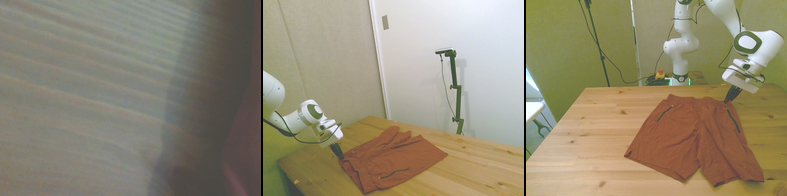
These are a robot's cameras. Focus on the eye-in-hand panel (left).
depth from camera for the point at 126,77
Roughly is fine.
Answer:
6 in.
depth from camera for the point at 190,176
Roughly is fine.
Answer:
6 in.
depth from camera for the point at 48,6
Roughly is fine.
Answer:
5 in.
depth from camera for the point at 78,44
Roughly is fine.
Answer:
5 in.
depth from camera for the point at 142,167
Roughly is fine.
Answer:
6 in.
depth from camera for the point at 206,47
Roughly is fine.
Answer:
6 in.
